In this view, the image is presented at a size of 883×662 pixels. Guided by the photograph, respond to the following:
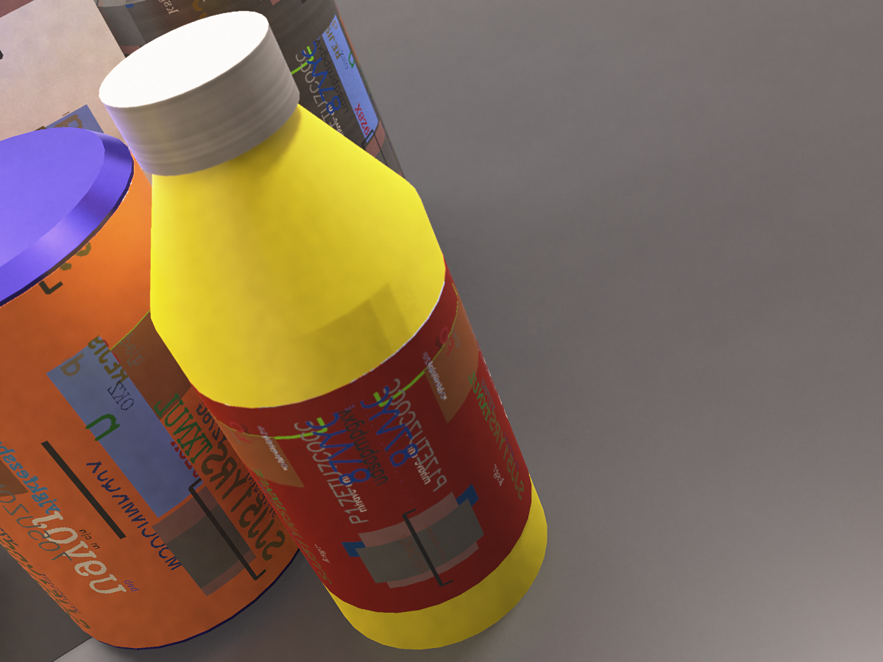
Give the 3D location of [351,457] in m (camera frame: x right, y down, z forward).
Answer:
(-0.017, 0.023, 0.187)

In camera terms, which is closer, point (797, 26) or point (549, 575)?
point (549, 575)

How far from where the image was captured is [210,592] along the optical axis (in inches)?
9.40

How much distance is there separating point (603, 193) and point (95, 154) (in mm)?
180

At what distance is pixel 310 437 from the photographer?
18.3 centimetres

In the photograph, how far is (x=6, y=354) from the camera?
18.9cm

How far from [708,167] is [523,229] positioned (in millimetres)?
64

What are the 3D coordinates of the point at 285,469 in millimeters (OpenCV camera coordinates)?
(-30, 26, 191)

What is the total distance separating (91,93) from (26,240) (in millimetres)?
93

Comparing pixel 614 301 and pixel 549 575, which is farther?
pixel 614 301

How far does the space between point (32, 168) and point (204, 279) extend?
72 millimetres

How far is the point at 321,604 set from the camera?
246mm

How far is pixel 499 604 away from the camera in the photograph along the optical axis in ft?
0.74

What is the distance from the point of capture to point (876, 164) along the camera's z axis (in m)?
0.30

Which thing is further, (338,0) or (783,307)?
(338,0)

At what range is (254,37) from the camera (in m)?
0.16

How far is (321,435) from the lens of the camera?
0.599 feet
